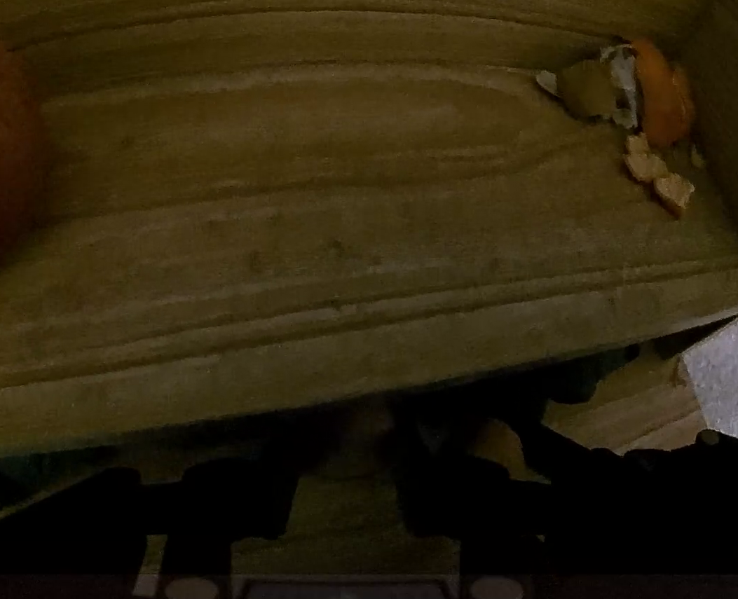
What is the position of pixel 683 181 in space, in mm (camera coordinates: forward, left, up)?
(159, -112, 42)

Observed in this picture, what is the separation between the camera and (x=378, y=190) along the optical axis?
0.443ft

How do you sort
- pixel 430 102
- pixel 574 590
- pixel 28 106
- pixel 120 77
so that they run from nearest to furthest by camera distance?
1. pixel 574 590
2. pixel 28 106
3. pixel 120 77
4. pixel 430 102

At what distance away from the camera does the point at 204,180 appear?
0.13 meters

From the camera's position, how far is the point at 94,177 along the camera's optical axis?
120 millimetres

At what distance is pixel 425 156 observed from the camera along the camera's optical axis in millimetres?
143

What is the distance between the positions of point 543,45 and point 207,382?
154mm

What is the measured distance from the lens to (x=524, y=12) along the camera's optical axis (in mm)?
149

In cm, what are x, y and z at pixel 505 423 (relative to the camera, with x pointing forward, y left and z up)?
(17.0, -4.7, -4.2)

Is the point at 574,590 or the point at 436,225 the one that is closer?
the point at 574,590

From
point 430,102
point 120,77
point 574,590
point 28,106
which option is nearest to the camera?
point 574,590

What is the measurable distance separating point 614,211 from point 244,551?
159mm

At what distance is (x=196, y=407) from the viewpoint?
105 mm

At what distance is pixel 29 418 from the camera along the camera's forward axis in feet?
0.31

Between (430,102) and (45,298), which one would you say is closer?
(45,298)

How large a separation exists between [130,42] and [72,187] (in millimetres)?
44

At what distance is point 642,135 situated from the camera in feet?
0.54

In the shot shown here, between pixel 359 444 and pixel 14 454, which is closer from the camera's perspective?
pixel 14 454

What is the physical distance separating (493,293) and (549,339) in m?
0.02

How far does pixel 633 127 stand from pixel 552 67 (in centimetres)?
3.7

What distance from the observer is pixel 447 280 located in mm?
129

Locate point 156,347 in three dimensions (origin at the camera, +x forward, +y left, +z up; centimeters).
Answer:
(10.7, 4.6, -1.0)

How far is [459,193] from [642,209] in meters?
0.07
